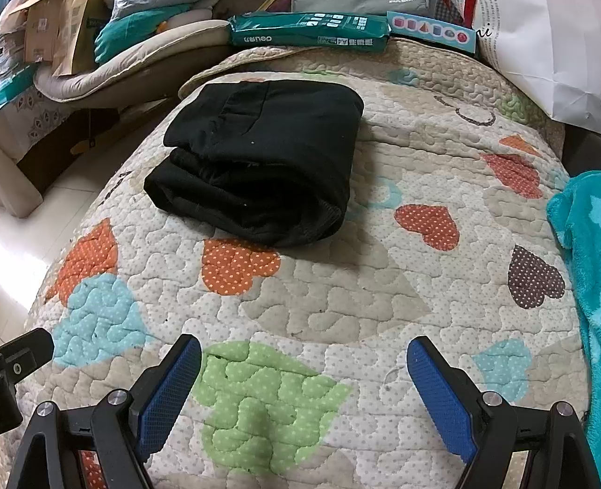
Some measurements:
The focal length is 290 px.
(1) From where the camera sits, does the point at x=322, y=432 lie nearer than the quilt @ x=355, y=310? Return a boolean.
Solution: True
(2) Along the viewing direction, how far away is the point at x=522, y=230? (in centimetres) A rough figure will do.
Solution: 24 cm
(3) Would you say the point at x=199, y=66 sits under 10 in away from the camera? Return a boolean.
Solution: False
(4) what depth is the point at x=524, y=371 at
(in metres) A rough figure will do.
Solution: 0.16 m
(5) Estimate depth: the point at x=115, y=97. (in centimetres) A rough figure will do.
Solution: 52 cm
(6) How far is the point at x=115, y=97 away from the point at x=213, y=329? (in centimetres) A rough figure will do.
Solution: 67 cm
